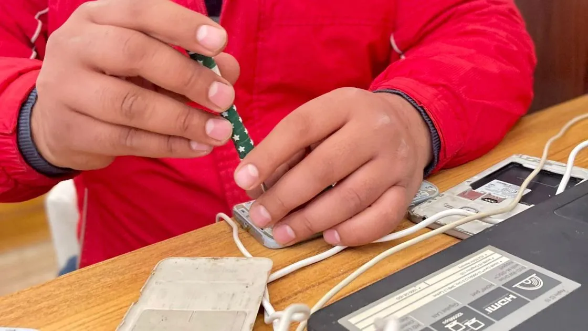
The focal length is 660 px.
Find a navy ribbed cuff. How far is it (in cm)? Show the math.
Location: (30, 145)
Edges: (21, 107), (48, 176)
Span in pixels = √((48 - 21)² + (176 - 107)²) = 74 px
Physical span ≈ 5.5 cm
Depth = focal length × physical span / span in pixels = 660 × 5.5 / 74 = 49.1 cm
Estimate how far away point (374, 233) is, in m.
0.430
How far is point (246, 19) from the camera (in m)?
0.572
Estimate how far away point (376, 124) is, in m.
0.451
